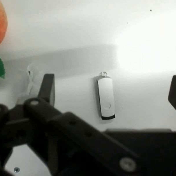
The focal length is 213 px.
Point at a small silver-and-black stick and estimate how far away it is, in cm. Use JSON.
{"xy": [106, 99], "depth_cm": 26.6}
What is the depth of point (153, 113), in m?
0.276
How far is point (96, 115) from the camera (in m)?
0.273
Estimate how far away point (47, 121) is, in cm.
9.3
